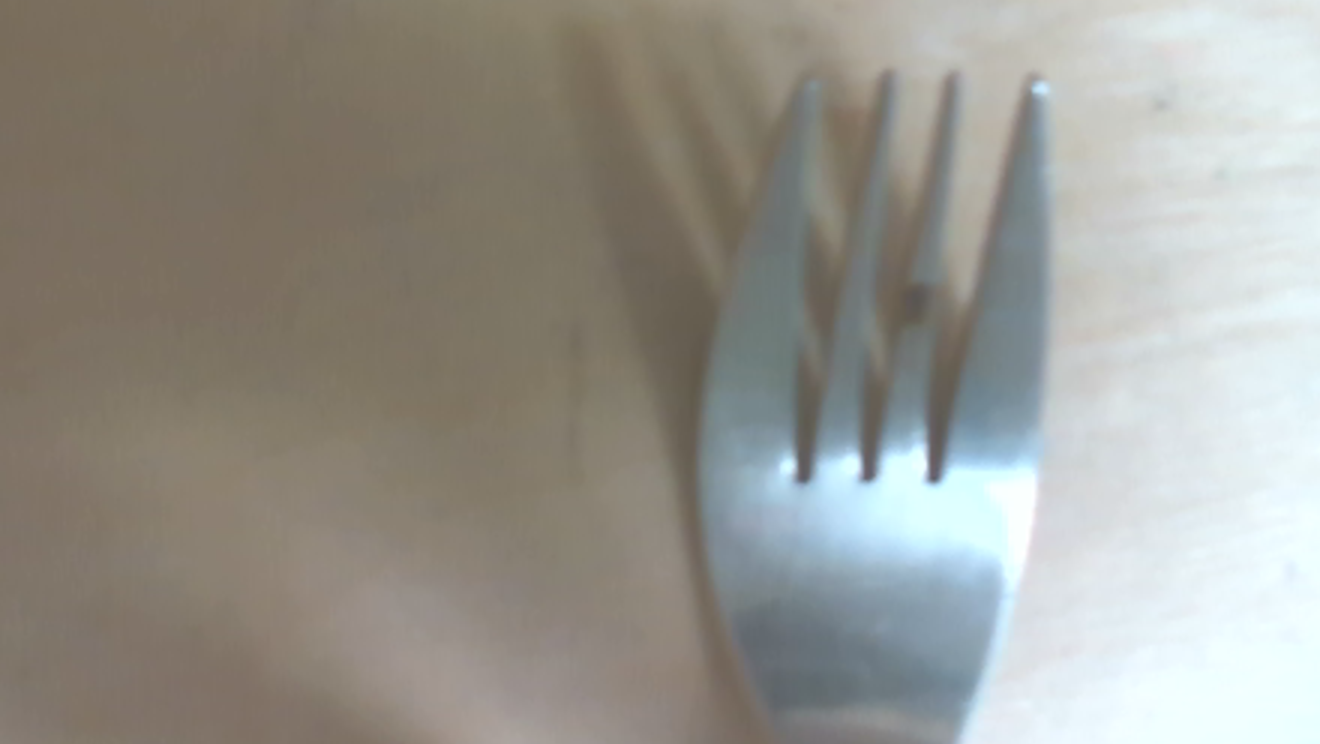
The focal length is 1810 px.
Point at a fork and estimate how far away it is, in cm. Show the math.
Pixel: (865, 526)
Edge pixels: (701, 482), (1033, 503)
Apparent size = √((1033 - 701)² + (503 - 482)²) = 333 px
Physical size ≈ 2.7 cm
Depth = focal length · physical size / apparent size = 1810 · 2.7 / 333 = 14.7 cm
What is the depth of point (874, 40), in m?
0.154
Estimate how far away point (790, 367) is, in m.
0.153
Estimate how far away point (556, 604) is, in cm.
15.4
